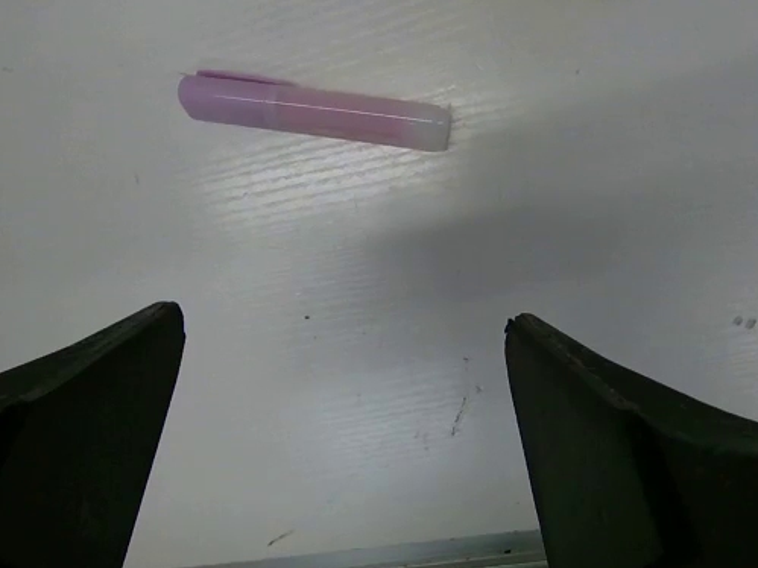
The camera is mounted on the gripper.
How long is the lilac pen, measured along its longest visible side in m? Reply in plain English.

Roughly 0.119 m.

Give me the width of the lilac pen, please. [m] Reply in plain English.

The lilac pen: about 0.018 m.

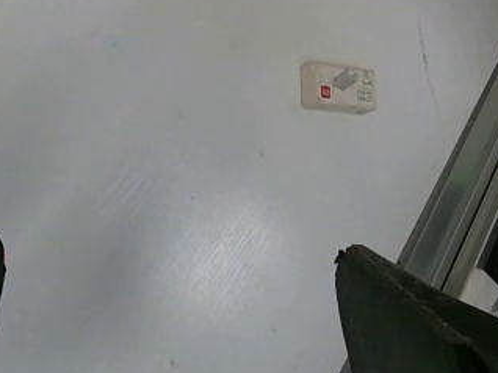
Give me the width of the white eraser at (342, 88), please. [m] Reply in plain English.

The white eraser at (342, 88): about 0.032 m.

